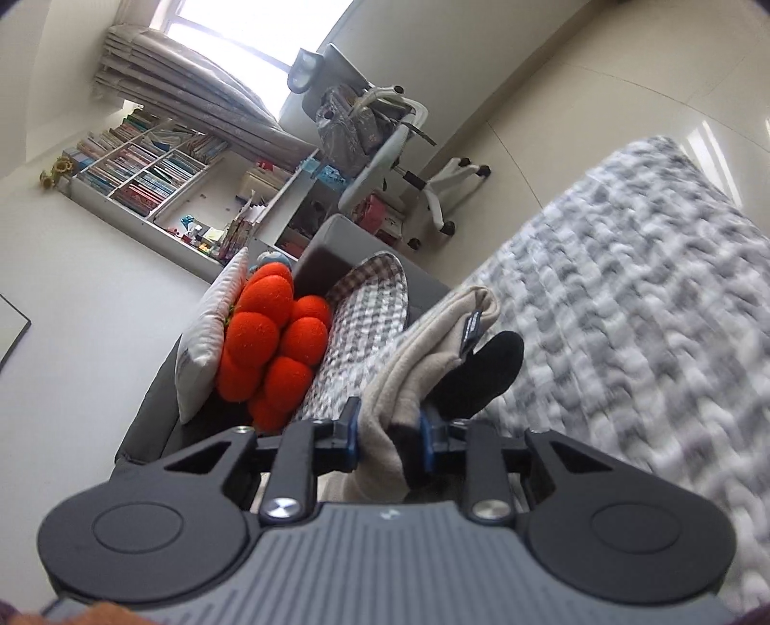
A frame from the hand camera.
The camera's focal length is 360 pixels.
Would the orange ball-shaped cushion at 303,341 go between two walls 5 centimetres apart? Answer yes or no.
No.
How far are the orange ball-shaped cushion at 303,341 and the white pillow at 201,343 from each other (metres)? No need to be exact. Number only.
0.24
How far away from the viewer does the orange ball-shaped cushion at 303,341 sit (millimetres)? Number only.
805
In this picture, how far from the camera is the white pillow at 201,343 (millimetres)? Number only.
742
